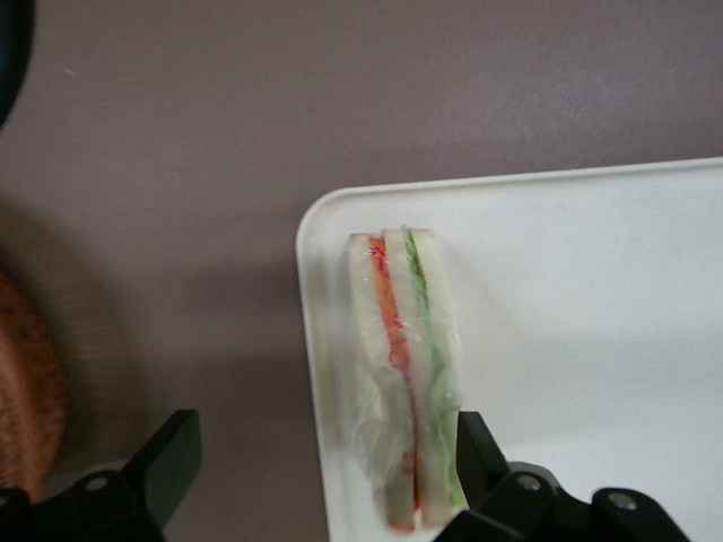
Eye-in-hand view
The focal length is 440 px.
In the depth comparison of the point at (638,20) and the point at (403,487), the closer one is the point at (403,487).
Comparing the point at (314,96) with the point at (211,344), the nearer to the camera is the point at (314,96).
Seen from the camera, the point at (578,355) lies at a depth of 25.5 cm.
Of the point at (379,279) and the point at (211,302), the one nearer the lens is the point at (379,279).
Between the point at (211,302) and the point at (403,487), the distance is 17.4 cm.
